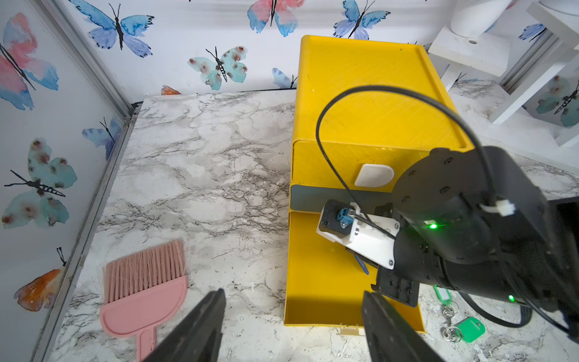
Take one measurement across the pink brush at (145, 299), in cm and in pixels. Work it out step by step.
Actual span ≈ 12.0 cm
Edge pixels: (104, 296), (182, 303)
Span in the image = √((182 - 104)² + (303 - 296)²) = 78 px
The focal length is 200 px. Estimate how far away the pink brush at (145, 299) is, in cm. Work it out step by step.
Distance = focal length · actual span / span in the image = 200 · 12.0 / 78 = 30.8 cm
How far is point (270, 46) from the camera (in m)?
0.522
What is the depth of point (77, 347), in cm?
28.3
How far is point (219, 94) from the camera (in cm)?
57.8
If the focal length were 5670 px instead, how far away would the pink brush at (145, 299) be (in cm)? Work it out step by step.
Distance = focal length · actual span / span in the image = 5670 · 12.0 / 78 = 872.3 cm
